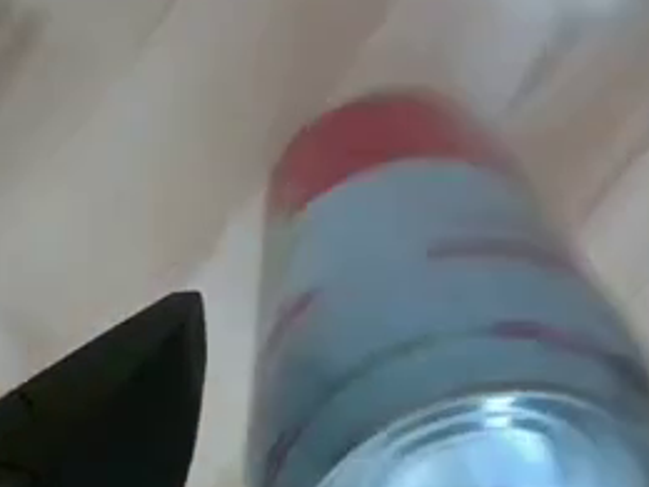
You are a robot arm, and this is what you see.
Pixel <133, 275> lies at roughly 22.0 centimeters from the camera.
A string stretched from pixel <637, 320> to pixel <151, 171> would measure 14.6 centimeters.
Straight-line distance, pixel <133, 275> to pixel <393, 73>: 8.7 centimeters.
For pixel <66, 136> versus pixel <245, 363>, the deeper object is pixel <245, 363>.
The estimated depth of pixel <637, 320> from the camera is 23.7 centimeters.
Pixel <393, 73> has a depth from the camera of 20.1 centimeters.
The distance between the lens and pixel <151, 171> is 20.8 centimeters.
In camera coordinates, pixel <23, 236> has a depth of 21.3 centimeters.
